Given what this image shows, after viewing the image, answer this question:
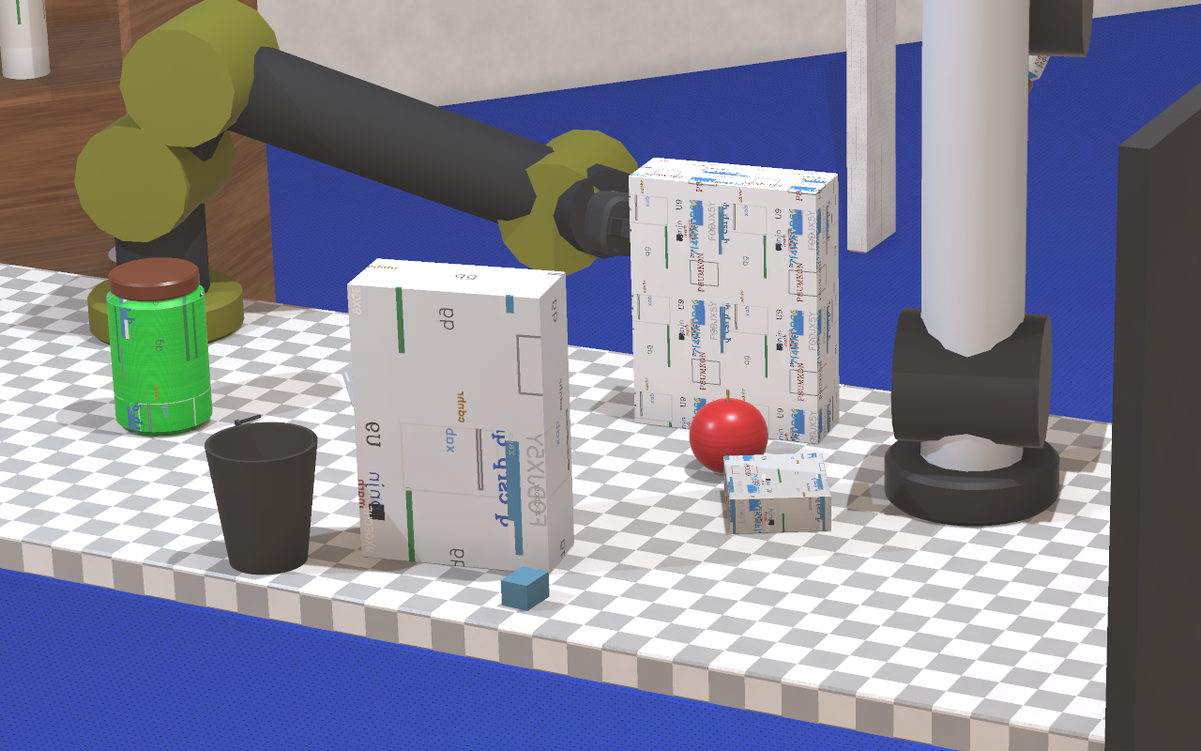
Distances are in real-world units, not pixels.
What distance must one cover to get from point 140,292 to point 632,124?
3.584 m

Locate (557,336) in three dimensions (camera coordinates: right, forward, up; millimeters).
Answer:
(-31, 2577, 28)

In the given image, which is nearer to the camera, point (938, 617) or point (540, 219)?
point (938, 617)

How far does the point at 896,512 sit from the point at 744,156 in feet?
11.523

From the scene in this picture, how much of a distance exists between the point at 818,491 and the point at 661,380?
0.254 metres

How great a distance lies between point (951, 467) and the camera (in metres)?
2.684

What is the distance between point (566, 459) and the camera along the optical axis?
2.620 metres

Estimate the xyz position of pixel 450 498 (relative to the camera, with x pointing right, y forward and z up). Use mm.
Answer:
(-111, 2605, -91)

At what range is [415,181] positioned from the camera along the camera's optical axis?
3122 millimetres

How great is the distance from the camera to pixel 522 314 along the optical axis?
2537 mm

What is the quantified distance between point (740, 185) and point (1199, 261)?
581 mm

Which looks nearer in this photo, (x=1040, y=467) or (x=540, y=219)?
(x=1040, y=467)

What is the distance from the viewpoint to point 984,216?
261.1cm

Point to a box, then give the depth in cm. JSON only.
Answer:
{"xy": [462, 414], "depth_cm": 257.8}

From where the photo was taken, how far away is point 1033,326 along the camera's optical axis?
8.713 feet

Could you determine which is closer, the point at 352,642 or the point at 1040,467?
the point at 1040,467

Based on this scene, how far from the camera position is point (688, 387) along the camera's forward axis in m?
2.867

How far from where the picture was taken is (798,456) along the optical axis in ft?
8.971
